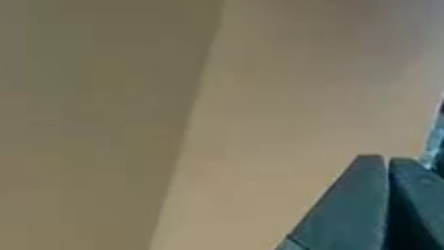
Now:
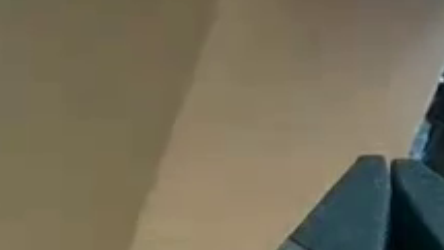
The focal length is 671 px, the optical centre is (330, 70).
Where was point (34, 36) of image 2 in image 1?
[45, 48]
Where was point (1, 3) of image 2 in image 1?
[11, 17]
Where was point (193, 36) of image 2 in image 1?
[202, 41]
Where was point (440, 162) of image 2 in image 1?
out of view
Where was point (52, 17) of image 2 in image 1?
[63, 29]
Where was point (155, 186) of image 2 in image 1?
[172, 193]
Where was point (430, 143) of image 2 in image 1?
out of view
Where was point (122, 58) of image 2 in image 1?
[133, 67]
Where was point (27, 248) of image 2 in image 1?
out of view
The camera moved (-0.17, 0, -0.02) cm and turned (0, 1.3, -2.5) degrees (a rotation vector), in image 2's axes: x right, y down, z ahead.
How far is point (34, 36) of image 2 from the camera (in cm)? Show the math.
In image 1: (45, 48)
Lens distortion: small
Without the rotation = (45, 48) rotated by (0, -1.3, 2.5) degrees = (28, 35)
Shift in x = 28 - 34 = -6 px, too small to triangulate
Estimated depth: about 24.0 cm
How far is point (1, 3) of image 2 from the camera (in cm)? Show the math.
In image 1: (11, 17)
Lens distortion: small
Without the rotation = (11, 17) rotated by (0, -1.3, 2.5) degrees = (-5, 2)
Shift in x = -5 - 1 = -6 px, too small to triangulate
Estimated depth: about 24.3 cm
